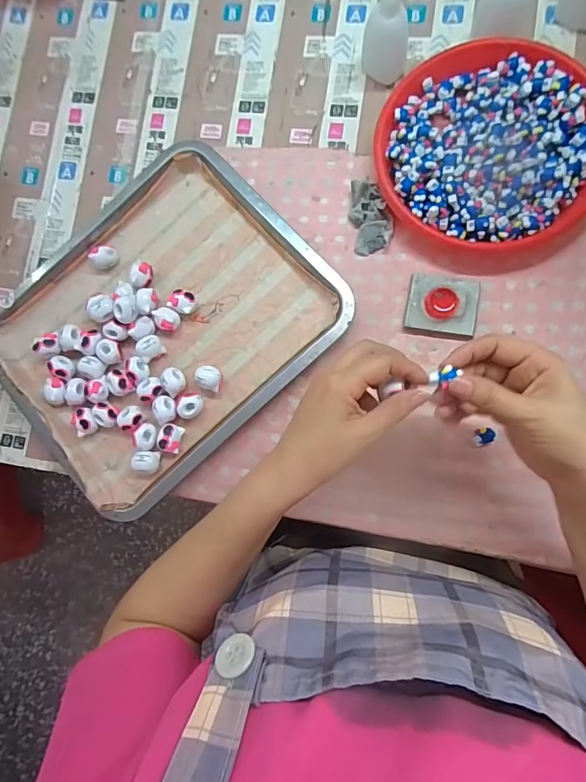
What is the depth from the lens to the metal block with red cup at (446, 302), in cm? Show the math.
Edge pixels: (406, 301), (477, 311)
Actual size across the line of sight ≈ 6.6 cm
Size in the image = √((477 − 406)² + (311 − 301)²) = 72 px
Focal length ≈ 440 px
Distance = focal length × actual size / size in the image = 440 × 6.6 / 72 = 40.3 cm
